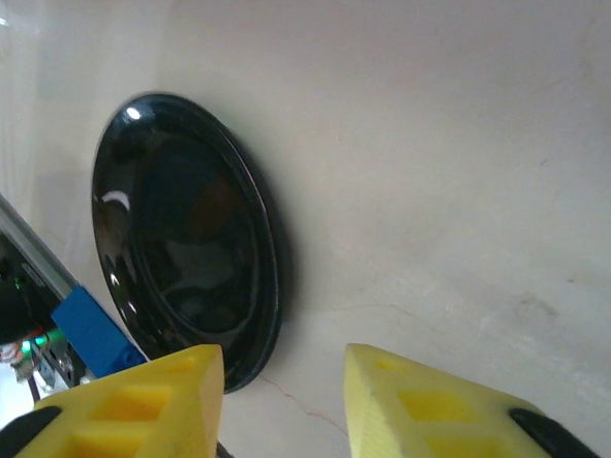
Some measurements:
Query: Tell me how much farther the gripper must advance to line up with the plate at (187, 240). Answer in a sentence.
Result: Only counting the approach direction, the plate at (187, 240) is forward of the fingertip plane by 10.6 centimetres.
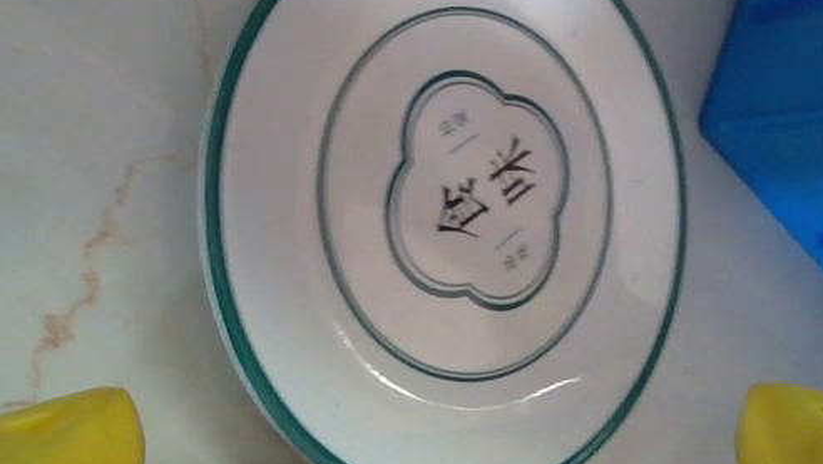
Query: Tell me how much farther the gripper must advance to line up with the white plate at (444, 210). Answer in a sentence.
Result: Only counting the approach direction, the white plate at (444, 210) is forward of the fingertip plane by 10.6 centimetres.
